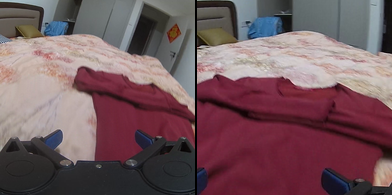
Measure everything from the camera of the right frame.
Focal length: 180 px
I want the one farther from the camera, the olive-gold cushion at x=215, y=36 or the spot at x=202, y=136. -> the olive-gold cushion at x=215, y=36
Depth comparison between the dark red garment at x=262, y=142 and the spot at x=389, y=38: which is farther? -> The spot at x=389, y=38, it's more distant.
What depth would a depth sensor at the camera report for the spot at x=272, y=66? -> It's roughly 28.1 inches from the lens.
Is the spot at x=374, y=35 more remote from the camera than the spot at x=357, y=140? True or false? -> True.
Check whether the distance from the camera to the spot at x=342, y=23 exceeds 66 inches. True or false? -> True.
what is distance of the spot at x=286, y=142 to the camera -> Approximately 10.2 inches.
I want to know how far the olive-gold cushion at x=215, y=36 is from the dark red garment at x=262, y=142. -> About 74.2 inches.
